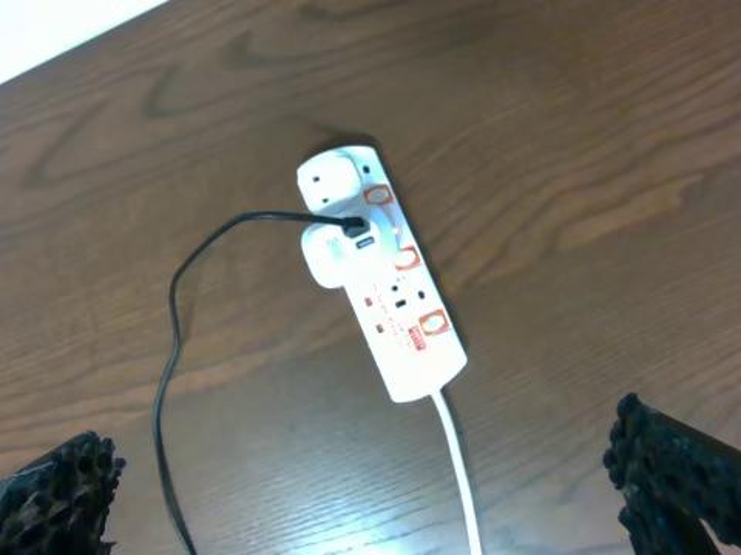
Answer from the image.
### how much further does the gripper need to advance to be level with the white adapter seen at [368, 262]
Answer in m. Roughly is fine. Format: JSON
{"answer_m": 0.26}

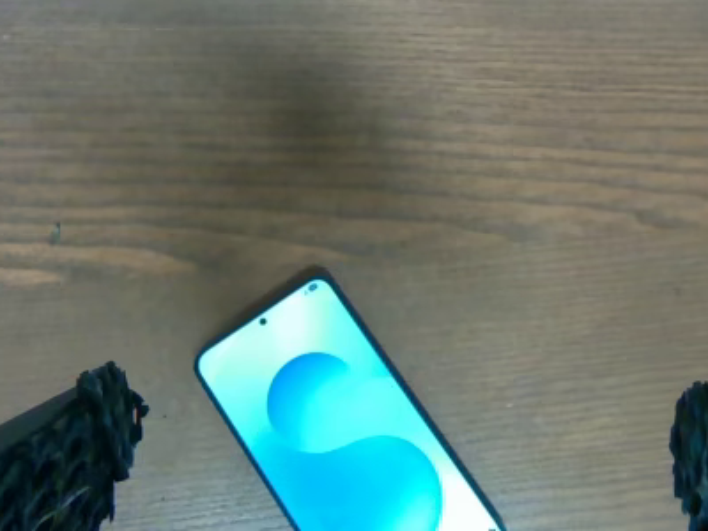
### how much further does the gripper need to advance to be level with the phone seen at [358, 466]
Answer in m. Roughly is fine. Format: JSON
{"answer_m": 0.11}

